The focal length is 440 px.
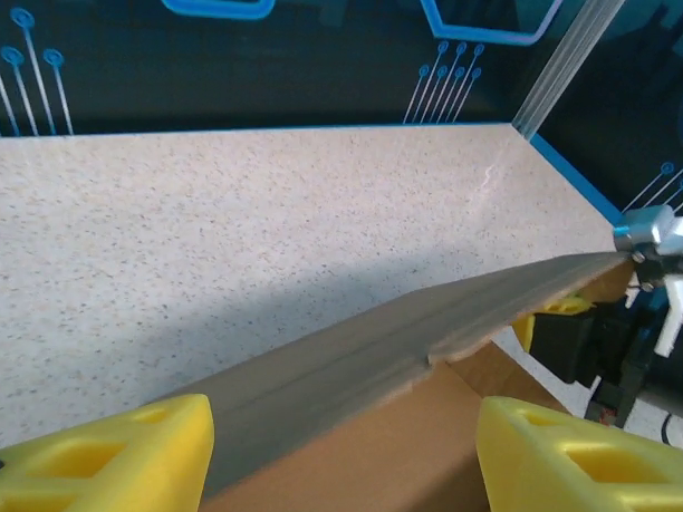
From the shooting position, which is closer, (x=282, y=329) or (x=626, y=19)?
(x=282, y=329)

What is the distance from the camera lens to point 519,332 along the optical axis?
32.4cm

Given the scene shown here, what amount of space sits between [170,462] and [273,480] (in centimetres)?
27.5

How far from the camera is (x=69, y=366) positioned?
34.4 cm

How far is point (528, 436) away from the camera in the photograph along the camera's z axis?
7.1 centimetres

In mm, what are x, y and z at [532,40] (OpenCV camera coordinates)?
(322, -362, 728)

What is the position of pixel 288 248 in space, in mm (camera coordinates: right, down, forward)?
(-59, -9, 485)

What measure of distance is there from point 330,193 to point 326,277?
140 mm

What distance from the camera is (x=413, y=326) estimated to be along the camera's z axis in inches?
9.19

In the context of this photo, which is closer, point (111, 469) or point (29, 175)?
point (111, 469)

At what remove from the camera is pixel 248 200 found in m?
0.52

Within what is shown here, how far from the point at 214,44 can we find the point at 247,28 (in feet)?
0.14

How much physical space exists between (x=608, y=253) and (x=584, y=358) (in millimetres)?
79

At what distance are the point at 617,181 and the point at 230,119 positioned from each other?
2.111ft

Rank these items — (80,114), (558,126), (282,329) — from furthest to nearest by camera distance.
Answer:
1. (558,126)
2. (80,114)
3. (282,329)

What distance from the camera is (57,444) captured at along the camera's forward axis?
68 millimetres

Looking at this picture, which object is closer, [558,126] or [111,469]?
[111,469]

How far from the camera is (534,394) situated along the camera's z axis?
0.35 metres

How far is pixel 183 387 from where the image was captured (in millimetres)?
347

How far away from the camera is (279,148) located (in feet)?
1.97

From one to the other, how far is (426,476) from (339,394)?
0.745 feet

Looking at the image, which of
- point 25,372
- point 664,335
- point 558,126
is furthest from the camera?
point 558,126

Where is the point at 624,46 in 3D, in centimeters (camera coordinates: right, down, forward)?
(45.3, -33.6, 69.4)
